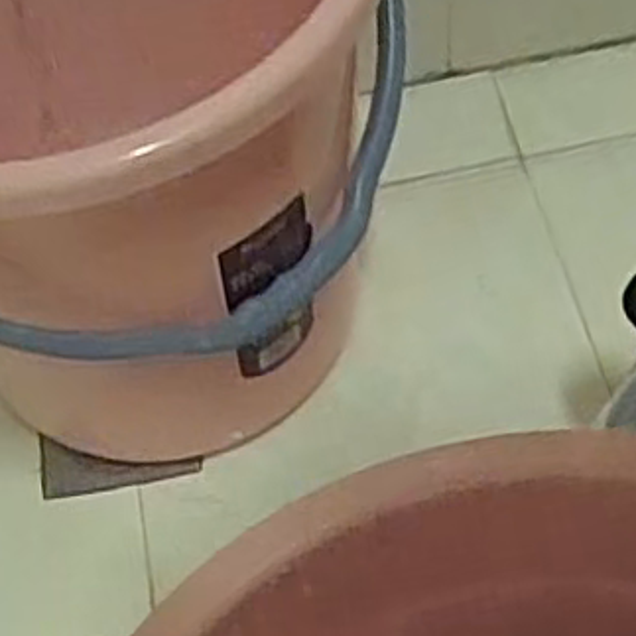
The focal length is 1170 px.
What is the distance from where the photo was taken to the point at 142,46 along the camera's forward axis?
2.162ft

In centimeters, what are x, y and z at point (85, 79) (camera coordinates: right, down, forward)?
(-13.5, -13.8, 68.2)

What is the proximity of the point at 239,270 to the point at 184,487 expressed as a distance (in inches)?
7.76

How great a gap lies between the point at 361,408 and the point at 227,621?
363mm

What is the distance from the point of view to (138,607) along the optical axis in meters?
0.68

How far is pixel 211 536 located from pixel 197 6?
307mm

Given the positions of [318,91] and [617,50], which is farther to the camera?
[617,50]

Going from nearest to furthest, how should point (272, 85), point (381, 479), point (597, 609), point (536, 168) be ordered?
point (381, 479)
point (597, 609)
point (272, 85)
point (536, 168)

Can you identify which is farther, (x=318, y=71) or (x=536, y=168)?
(x=536, y=168)

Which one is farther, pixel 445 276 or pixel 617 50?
pixel 617 50

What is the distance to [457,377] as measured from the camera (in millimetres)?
715

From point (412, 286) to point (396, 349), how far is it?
4.0 centimetres

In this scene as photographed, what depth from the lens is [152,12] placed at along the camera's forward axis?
2.093ft

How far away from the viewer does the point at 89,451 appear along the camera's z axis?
0.70 metres

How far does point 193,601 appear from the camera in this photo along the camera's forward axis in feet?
1.17

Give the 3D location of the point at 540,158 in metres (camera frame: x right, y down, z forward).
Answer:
(0.149, -0.107, 0.804)

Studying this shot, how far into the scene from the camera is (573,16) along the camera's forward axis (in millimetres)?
817

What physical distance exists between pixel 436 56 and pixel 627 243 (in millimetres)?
184

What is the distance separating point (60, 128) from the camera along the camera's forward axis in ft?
2.33

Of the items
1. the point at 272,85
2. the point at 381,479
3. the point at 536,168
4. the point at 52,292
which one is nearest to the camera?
the point at 381,479

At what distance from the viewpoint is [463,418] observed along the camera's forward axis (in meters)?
0.72

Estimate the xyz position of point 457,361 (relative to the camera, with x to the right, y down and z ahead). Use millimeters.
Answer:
(85, 27, 715)

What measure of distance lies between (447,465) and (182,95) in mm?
385
